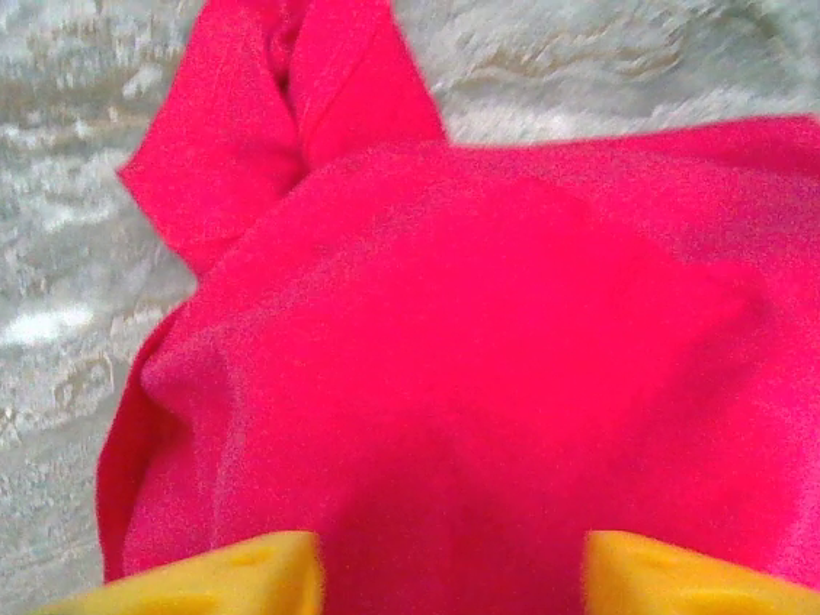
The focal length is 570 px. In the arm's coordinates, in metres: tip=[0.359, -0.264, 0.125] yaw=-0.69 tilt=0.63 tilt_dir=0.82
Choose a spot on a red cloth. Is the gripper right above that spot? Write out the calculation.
Red cloth: pixel (451, 359)
Spot straight below the gripper: (449, 557)
Gap right in the picture ≈ 0.001 m
Gap up in the picture ≈ 0.035 m
Picture right, in the arm's axes = (cos(yaw), sin(yaw)) = (cos(-0.69), sin(-0.69)) = (0.771, -0.637)
Picture up, in the arm's axes = (-sin(yaw), cos(yaw)) = (0.637, 0.771)
Move = gap right × picture right + gap up × picture up = 0.001 × (0.771, -0.637) + 0.035 × (0.637, 0.771) = (0.023, 0.026) m
Target = tip + move = (0.359, -0.264) + (0.023, 0.026) = (0.382, -0.238) m
Distance to move = √(0.023² + 0.026²) = 0.035 m
Lined up (within 0.02 m)? 0.035 ≥ 0.02, so no
